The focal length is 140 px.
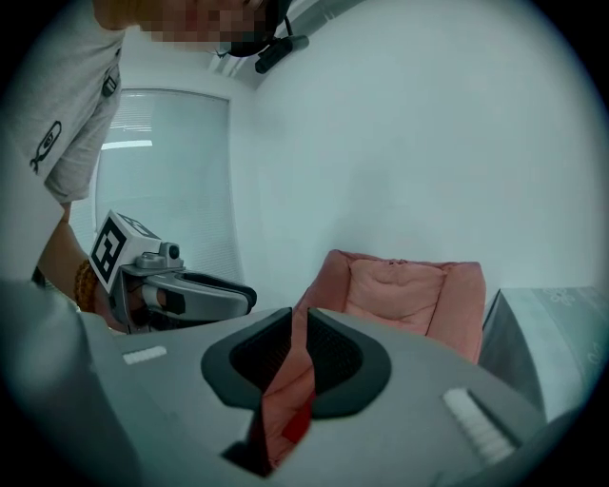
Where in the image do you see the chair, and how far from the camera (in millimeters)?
[400,289], 434 millimeters

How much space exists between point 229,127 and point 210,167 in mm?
452

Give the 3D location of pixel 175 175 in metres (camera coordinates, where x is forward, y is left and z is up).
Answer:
(0.839, 0.973, 0.510)

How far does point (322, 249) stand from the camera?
0.840 metres

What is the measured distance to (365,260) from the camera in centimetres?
58.9

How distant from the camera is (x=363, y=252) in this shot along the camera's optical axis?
2.209 feet

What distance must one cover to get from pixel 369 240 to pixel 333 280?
0.257m

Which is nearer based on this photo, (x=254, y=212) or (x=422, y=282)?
(x=422, y=282)

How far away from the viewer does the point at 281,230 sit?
1.084 m

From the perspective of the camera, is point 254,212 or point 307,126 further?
point 254,212

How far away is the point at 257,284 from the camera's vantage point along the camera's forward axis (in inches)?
53.04

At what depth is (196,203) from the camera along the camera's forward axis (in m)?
0.975

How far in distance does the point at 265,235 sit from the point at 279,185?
17.36 inches

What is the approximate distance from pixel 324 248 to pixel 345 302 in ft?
1.122

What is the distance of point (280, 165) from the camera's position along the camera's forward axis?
101.2cm

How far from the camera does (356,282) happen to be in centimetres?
56.7

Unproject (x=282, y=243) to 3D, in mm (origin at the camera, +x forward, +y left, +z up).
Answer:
(1098, 155, -16)

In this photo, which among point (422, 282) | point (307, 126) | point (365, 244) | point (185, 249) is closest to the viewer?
point (422, 282)
